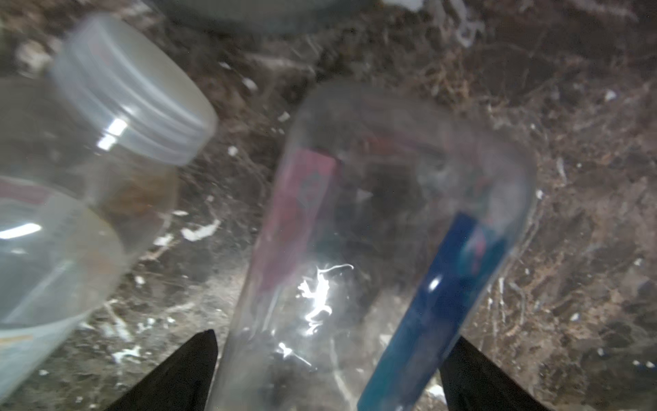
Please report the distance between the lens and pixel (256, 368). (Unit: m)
0.140 meters

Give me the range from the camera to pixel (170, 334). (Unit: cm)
13.7 centimeters

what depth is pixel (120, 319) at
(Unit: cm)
13.6 centimeters

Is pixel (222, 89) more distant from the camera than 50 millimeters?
Yep

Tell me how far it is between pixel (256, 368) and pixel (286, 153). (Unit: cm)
12.1 centimeters

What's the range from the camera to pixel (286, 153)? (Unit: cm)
11.0 centimeters

